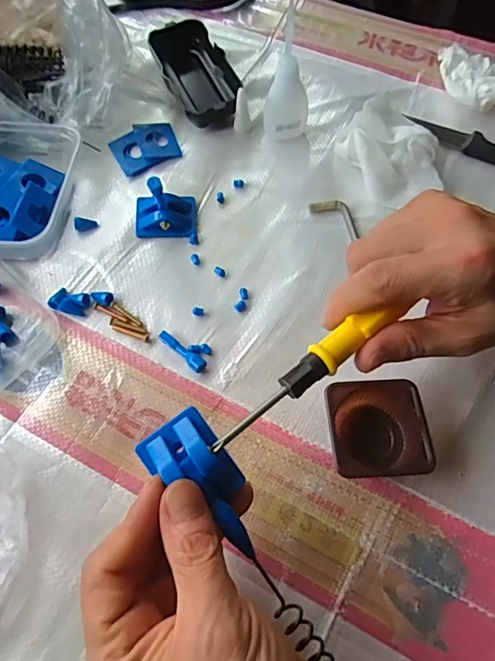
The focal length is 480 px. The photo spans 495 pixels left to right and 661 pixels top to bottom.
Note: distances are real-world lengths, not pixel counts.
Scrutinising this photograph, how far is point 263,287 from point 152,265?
81mm

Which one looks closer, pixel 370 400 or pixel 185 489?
pixel 185 489

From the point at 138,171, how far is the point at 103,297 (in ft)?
0.385

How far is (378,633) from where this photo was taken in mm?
248

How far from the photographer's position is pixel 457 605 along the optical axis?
24.9 centimetres

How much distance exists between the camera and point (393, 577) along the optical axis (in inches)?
10.12

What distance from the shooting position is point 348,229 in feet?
1.171

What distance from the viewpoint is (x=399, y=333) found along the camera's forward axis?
0.237m

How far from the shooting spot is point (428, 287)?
0.222m

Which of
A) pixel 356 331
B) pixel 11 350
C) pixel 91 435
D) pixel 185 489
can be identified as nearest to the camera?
pixel 185 489

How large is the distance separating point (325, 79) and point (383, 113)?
8.3 centimetres

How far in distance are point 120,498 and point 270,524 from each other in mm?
87

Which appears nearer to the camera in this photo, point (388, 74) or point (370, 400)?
point (370, 400)

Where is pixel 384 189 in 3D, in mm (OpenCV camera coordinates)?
(102, -106, 364)

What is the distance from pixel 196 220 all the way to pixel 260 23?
237 millimetres

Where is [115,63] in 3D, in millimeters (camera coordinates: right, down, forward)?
(-105, -212, 380)

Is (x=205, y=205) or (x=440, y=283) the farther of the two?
(x=205, y=205)

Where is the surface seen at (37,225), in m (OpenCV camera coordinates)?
(-0.152, -0.076, 0.348)

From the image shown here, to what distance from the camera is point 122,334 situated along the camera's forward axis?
0.324 m

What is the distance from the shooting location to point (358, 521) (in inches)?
10.61

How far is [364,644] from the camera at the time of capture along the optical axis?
245 mm

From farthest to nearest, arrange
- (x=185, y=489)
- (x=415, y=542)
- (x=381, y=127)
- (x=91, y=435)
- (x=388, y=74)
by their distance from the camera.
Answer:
(x=388, y=74) > (x=381, y=127) > (x=91, y=435) > (x=415, y=542) > (x=185, y=489)

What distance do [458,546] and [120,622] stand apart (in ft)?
0.584
